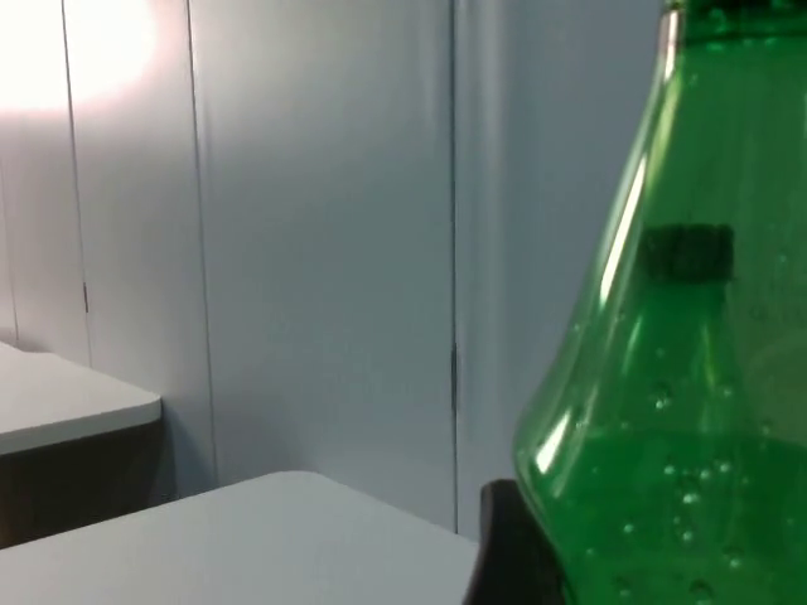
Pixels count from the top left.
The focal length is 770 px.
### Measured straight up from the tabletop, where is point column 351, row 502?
0.0 inches

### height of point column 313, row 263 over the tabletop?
7.6 inches

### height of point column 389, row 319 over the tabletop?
6.1 inches

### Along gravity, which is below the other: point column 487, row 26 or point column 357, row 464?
point column 357, row 464

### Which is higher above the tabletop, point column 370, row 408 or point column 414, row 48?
point column 414, row 48

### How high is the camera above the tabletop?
10.1 inches

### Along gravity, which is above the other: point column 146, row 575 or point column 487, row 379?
point column 487, row 379

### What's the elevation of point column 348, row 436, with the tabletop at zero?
1.7 inches

